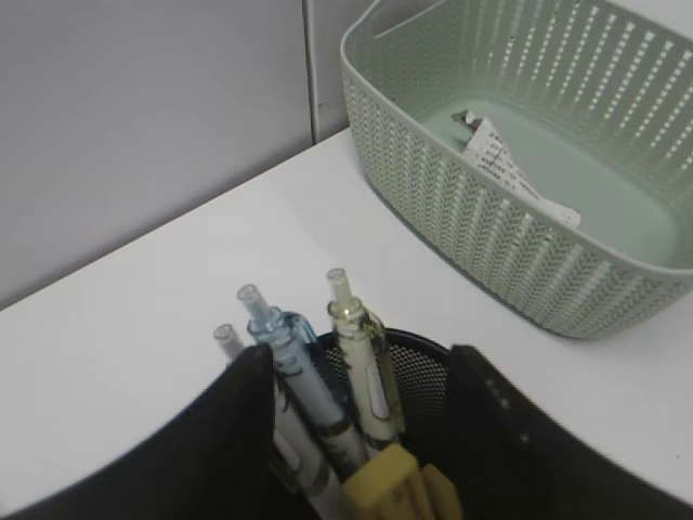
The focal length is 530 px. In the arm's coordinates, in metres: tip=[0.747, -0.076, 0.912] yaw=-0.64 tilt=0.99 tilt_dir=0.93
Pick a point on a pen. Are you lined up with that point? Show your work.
Pen: at (360, 330)
Going straight down, the gripper lands at: (353, 452)
Offset right in the image ≈ 0.001 m
Offset up in the image ≈ 0.023 m
Image right, in the arm's axes = (cos(yaw), sin(yaw)) = (cos(-0.64), sin(-0.64)) = (0.802, -0.597)
Image up, in the arm's axes = (-sin(yaw), cos(yaw)) = (0.597, 0.802)
Move = offset right × image right + offset up × image up = 0.001 × (0.802, -0.597) + 0.023 × (0.597, 0.802) = (0.015, 0.018) m
Target = tip + move = (0.747, -0.076) + (0.015, 0.018) = (0.762, -0.058) m
Distance to move = √(0.015² + 0.018²) = 0.023 m
Lined up (within 0.02 m)? 0.023 ≥ 0.02, so no
